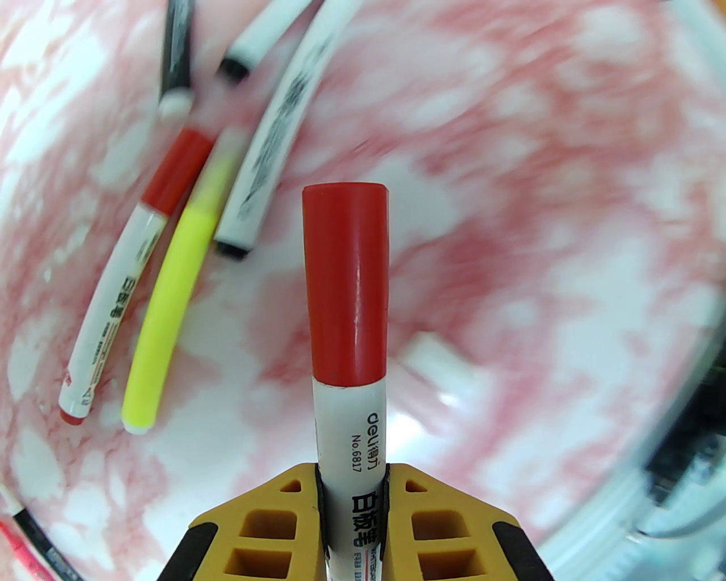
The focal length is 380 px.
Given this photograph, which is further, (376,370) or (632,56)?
(632,56)

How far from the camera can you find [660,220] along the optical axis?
0.564ft

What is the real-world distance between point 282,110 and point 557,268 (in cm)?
14.1

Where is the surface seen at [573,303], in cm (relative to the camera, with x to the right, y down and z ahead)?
(10.8, 0.5, 16.5)

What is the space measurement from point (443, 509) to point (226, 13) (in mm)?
220

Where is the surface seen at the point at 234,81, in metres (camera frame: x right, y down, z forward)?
(-0.051, -0.092, 0.142)

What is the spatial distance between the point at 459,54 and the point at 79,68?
0.207 m

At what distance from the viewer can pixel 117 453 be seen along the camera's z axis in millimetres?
145

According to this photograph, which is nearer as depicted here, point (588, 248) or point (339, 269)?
point (339, 269)

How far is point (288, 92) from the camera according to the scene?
13.6cm

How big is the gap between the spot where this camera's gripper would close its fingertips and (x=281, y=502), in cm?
2.4

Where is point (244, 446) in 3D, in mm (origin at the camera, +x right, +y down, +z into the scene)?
(-46, 66, 151)

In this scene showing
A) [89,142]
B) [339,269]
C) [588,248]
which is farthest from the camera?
[588,248]

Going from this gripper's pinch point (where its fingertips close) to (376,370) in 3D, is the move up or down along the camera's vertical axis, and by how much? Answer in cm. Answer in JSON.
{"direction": "up", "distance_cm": 3.1}

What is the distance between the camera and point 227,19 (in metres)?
0.146

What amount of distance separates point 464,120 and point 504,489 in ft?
0.595

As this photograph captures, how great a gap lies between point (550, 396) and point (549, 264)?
0.064 m

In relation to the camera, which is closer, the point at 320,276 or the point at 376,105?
the point at 320,276

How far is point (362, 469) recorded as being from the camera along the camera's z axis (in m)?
0.074

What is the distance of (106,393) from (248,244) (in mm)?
99

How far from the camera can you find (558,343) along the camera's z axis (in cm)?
16.4

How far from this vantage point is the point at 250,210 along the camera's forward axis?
0.447ft

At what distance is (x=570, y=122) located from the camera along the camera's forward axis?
6.46 inches

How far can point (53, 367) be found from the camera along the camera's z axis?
141 millimetres

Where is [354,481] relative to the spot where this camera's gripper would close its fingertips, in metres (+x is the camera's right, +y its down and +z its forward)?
(0.006, -0.006, -0.018)

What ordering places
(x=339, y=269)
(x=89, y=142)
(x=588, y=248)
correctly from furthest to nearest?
1. (x=588, y=248)
2. (x=89, y=142)
3. (x=339, y=269)

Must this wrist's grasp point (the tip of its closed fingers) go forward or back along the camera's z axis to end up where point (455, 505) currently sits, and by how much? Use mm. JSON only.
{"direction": "back", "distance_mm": 23}
